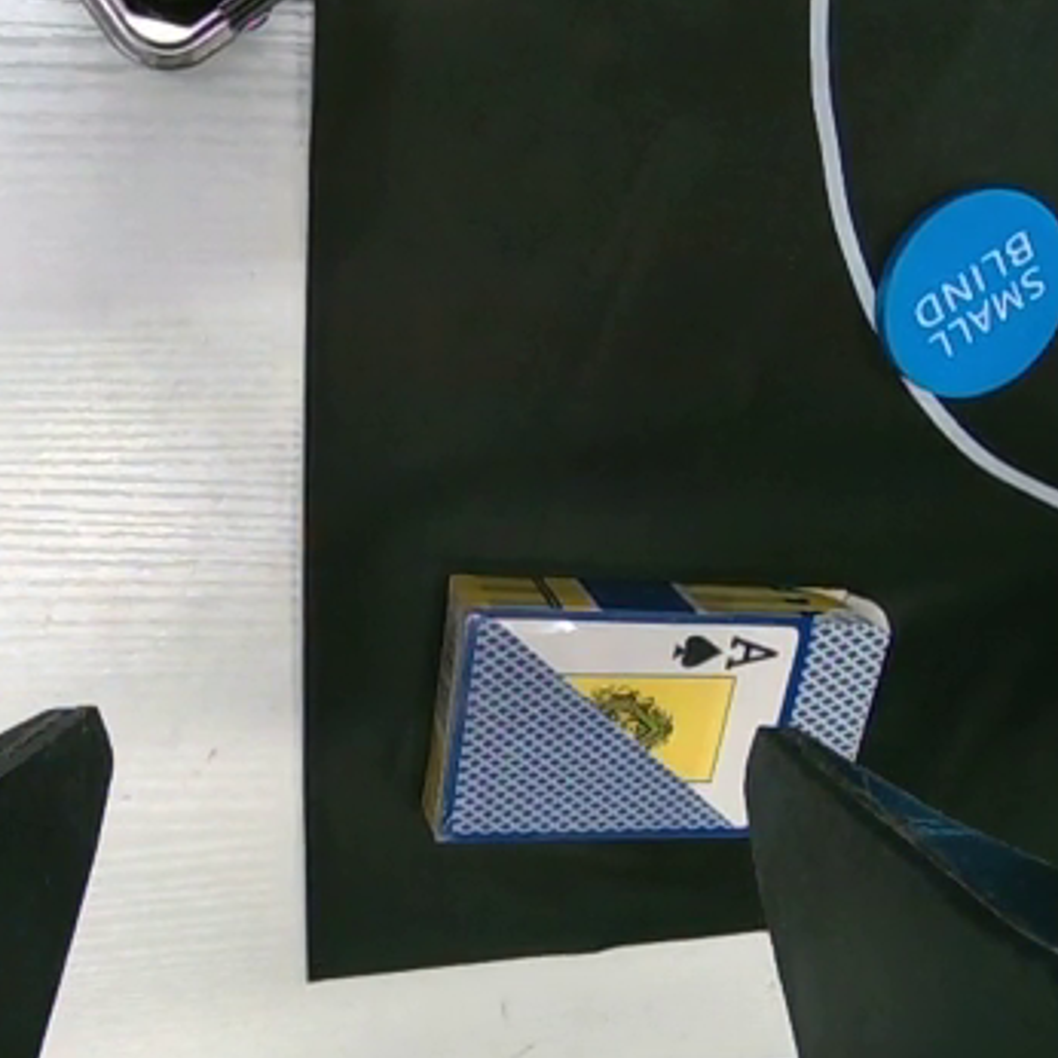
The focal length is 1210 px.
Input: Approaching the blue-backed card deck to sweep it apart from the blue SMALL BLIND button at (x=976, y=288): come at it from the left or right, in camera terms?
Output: right
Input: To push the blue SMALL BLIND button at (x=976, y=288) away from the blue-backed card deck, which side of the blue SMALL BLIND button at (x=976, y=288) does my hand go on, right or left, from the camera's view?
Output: left
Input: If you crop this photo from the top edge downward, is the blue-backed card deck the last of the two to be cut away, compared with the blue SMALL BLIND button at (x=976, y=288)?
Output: yes
